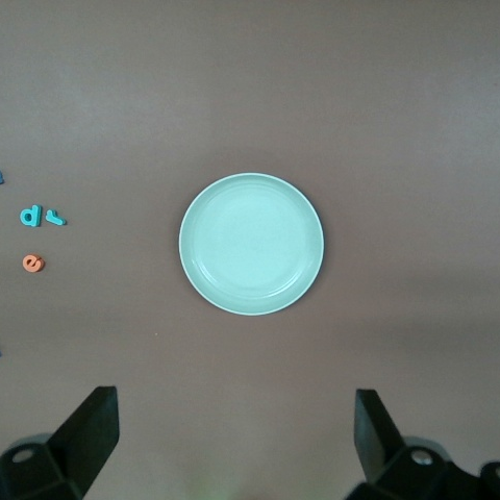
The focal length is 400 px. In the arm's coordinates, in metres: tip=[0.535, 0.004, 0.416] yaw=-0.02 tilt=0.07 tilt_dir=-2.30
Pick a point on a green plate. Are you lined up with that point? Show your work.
Green plate: pixel (251, 244)
Spot straight below the gripper: (269, 245)
Error right in the picture ≈ -0.025 m
Error up in the picture ≈ 0.001 m
Picture right, in the arm's axes = (cos(yaw), sin(yaw)) = (cos(-0.02), sin(-0.02)) = (1.000, -0.020)
Picture up, in the arm's axes = (-sin(yaw), cos(yaw)) = (0.020, 1.000)
Move = error right · picture right + error up · picture up = -0.025 · (1.000, -0.020) + 0.001 · (0.020, 1.000) = (-0.025, 0.002) m
Goal = tip + move = (0.535, 0.004) + (-0.025, 0.002) = (0.510, 0.006) m
Distance to move = √((-0.025)² + 0.002²) = 0.025 m
Lined up (within 0.02 m)? 0.025 ≥ 0.02, so no
